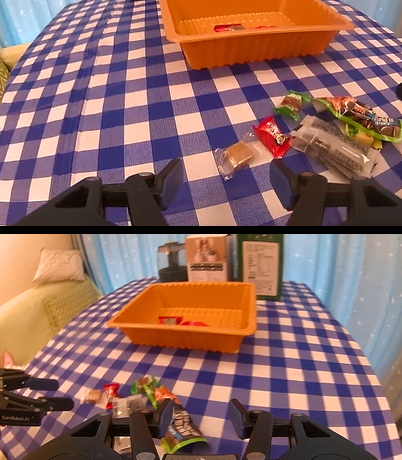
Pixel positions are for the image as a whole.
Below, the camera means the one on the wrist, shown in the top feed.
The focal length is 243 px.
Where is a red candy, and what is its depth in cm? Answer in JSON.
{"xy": [272, 136], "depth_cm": 22.1}
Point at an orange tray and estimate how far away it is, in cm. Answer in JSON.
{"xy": [260, 50], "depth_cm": 32.4}
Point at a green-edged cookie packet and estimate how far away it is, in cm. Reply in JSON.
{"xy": [360, 117], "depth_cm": 23.2}
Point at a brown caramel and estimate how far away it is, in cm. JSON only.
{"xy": [236, 157], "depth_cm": 21.0}
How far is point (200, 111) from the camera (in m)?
0.267
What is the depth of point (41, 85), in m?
0.292
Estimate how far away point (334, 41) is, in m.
0.408
